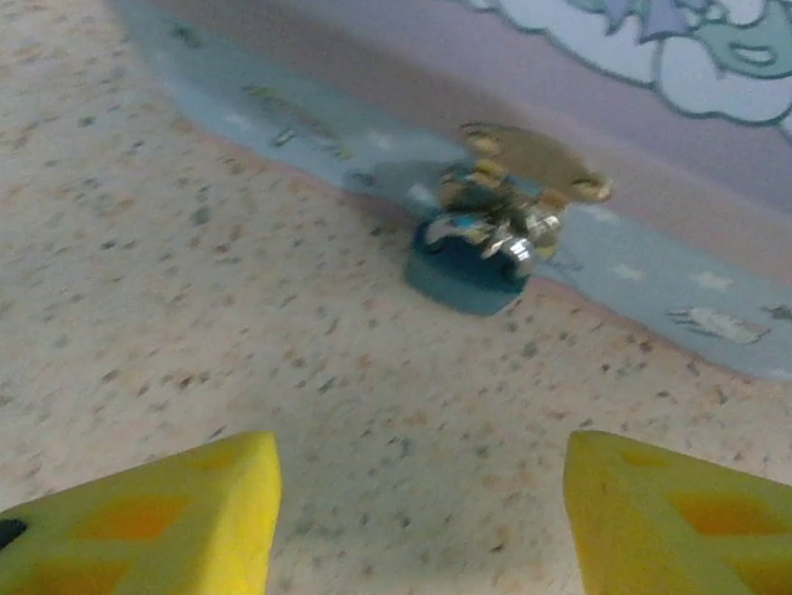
Question: Measuring in pixels up from the bottom edge of the photo, is the small bluish padlock located at (470, 273) at a greater height than the brassy hasp located at (530, 161)?
(A) no
(B) yes
Answer: A

Question: If the brassy hasp located at (530, 161) were shoved to the left across the picture, would it head toward the edge or the middle?
(A) the edge
(B) the middle
Answer: B

Question: After a pan to centre the pastel cartoon tin located at (646, 24) that stops halfway, on which side of centre does the pastel cartoon tin located at (646, 24) remain, left or right?
(A) right
(B) left
Answer: A

